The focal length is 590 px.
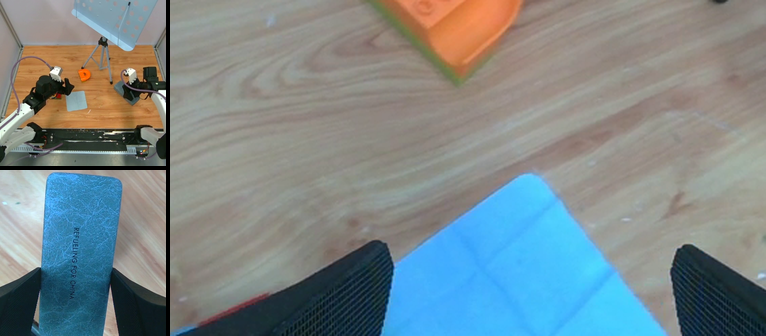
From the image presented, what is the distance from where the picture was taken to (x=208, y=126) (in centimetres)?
32.7

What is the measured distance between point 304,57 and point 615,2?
0.685ft

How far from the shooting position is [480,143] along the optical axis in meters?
0.349

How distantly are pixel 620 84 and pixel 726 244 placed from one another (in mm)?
124

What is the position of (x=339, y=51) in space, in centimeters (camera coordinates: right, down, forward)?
(-7.4, -6.8, 35.3)

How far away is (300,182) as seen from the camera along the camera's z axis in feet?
1.065

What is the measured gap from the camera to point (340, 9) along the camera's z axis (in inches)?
14.26

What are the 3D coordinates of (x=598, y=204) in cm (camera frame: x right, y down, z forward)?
(7.9, 2.2, 34.8)

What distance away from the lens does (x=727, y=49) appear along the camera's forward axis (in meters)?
0.403

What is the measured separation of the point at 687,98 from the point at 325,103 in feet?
0.762

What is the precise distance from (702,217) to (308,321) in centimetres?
31.2

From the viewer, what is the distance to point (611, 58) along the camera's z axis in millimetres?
384

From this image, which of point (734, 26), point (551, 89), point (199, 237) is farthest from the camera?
point (734, 26)

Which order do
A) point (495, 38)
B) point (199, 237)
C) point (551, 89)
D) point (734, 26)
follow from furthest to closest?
point (734, 26), point (551, 89), point (495, 38), point (199, 237)

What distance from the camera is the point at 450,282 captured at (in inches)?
12.57

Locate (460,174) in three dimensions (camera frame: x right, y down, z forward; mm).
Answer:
(-4, 4, 340)

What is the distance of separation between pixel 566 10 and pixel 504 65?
6.4 cm

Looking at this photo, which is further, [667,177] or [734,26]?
[734,26]

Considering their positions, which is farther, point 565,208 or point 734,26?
point 734,26

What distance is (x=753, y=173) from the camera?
0.374 metres

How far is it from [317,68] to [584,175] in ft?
0.553

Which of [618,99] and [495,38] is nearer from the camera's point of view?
[495,38]

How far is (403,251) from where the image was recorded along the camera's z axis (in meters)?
0.321
